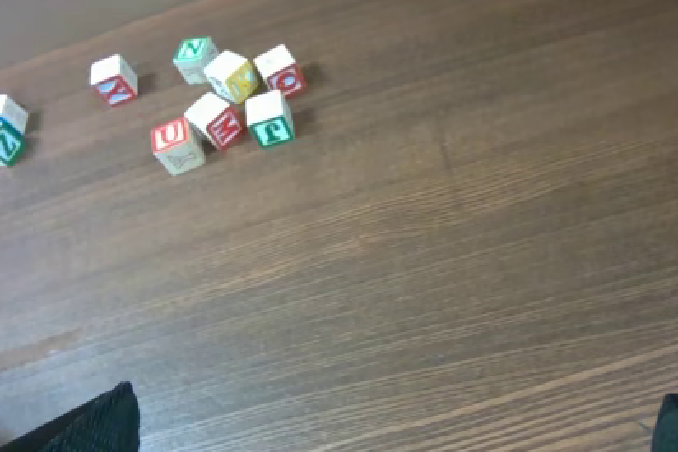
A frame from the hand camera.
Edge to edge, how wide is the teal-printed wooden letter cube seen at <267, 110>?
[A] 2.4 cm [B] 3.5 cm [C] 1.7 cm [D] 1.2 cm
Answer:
B
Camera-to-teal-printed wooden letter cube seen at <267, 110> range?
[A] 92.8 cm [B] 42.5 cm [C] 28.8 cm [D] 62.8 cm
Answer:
B
